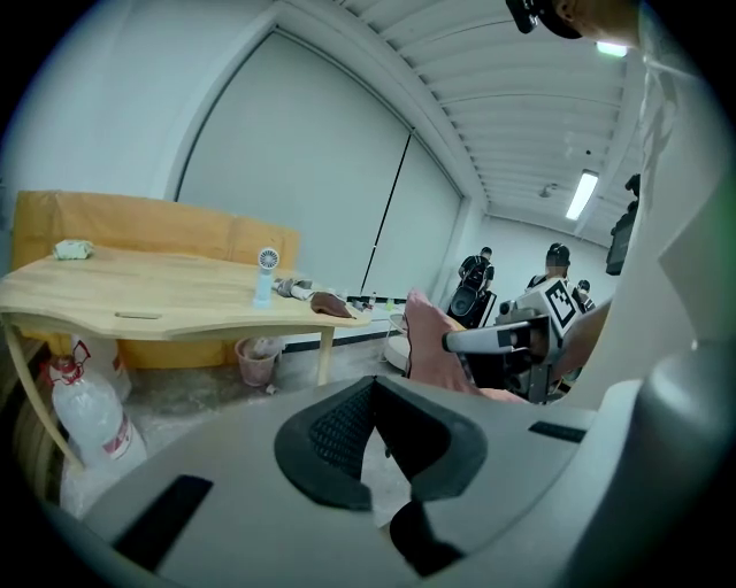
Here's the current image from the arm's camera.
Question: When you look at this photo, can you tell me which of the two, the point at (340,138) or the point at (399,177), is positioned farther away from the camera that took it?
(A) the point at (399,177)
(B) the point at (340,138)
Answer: A

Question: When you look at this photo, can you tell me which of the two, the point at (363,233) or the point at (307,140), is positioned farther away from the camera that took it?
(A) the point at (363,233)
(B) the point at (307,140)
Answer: A

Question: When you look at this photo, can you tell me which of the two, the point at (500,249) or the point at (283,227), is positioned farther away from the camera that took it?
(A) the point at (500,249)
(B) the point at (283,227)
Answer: A

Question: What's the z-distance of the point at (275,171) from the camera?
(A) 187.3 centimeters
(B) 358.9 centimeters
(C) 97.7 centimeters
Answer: C

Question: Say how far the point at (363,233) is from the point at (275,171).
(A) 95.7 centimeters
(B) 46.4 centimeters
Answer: A

